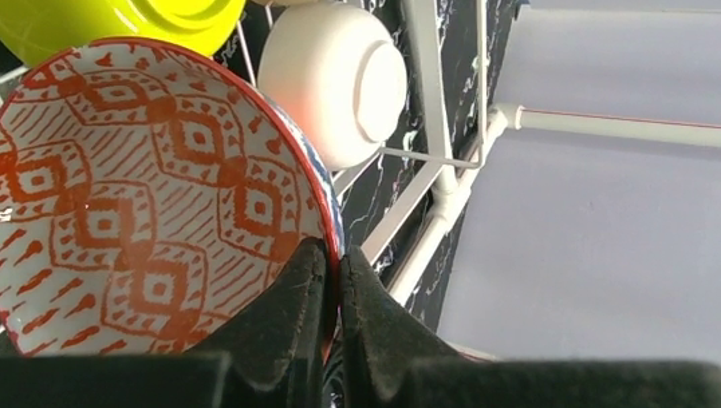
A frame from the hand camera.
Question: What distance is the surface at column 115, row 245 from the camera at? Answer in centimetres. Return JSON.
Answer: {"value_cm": 18.2}

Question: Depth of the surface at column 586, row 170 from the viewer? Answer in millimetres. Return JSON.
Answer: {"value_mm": 828}

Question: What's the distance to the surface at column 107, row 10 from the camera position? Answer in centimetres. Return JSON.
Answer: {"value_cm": 18.5}

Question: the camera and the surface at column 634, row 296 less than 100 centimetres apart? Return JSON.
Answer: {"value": true}

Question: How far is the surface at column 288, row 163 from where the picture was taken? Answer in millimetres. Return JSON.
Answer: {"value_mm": 160}

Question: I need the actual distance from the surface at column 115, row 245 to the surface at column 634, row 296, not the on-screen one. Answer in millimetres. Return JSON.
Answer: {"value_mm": 738}

